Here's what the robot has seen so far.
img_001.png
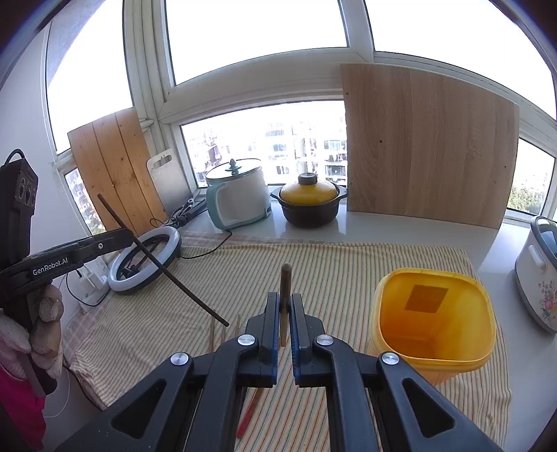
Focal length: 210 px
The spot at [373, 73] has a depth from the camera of 35 centimeters.
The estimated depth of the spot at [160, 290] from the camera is 42 centimeters.
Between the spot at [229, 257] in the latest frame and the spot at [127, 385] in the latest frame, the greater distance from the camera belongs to the spot at [229, 257] in the latest frame.
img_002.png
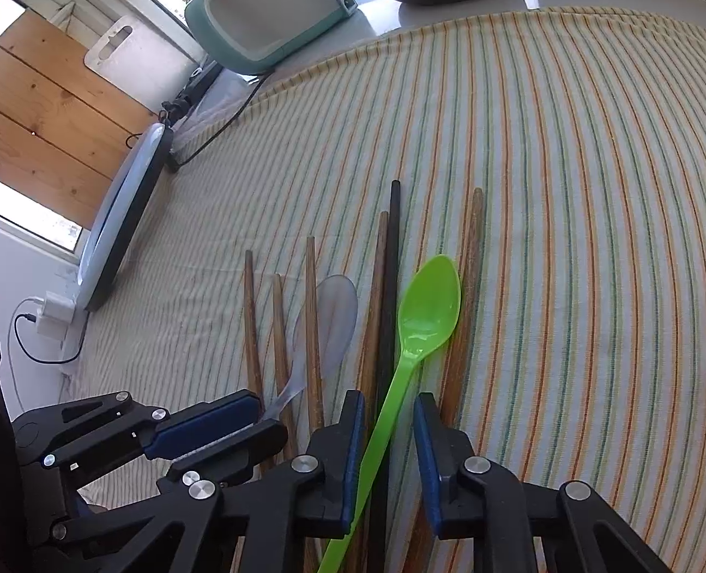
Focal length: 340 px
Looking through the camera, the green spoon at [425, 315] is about 13 centimeters away.
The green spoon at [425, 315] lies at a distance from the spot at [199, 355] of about 15 centimeters.
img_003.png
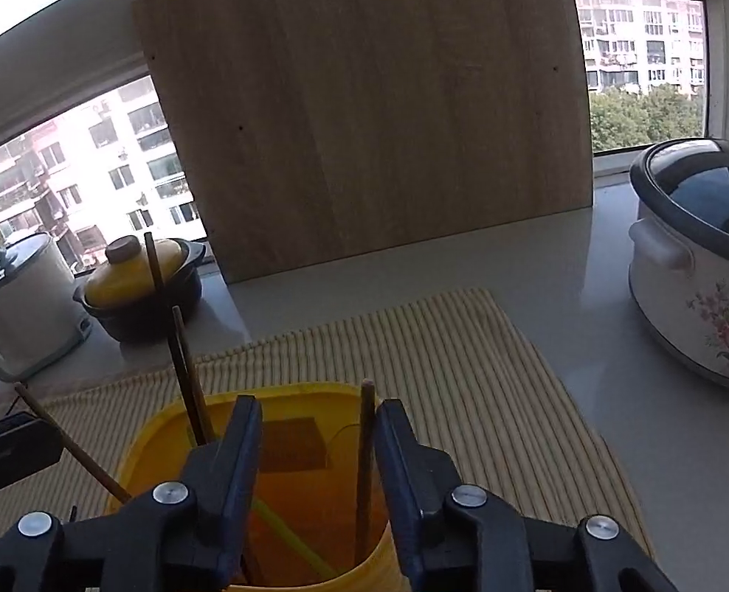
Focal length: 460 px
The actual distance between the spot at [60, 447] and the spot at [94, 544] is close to 11 centimeters.
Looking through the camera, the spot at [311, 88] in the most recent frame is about 50 centimeters away.
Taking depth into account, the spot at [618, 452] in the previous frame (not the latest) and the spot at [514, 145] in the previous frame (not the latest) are 14 centimeters apart.
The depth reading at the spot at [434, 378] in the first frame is 14 centimeters.
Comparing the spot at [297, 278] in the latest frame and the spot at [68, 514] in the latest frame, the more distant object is the spot at [297, 278] in the latest frame.
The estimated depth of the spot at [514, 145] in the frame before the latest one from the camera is 14 centimeters.
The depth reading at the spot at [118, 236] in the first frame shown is 16 centimeters.
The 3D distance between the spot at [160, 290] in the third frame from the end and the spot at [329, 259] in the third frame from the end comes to 38 centimeters.
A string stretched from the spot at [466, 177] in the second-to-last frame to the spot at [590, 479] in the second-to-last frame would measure 14 centimeters.
